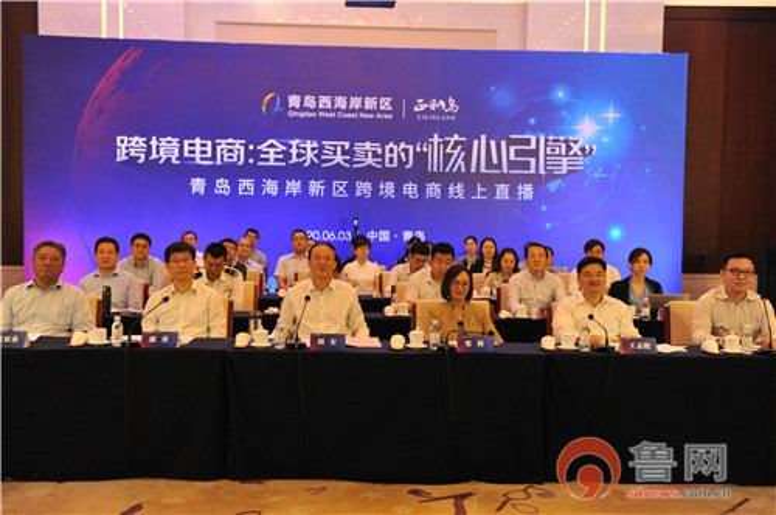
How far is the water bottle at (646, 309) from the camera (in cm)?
749.0
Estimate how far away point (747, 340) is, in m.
5.599
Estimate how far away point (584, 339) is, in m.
5.594
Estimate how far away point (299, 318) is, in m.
5.645
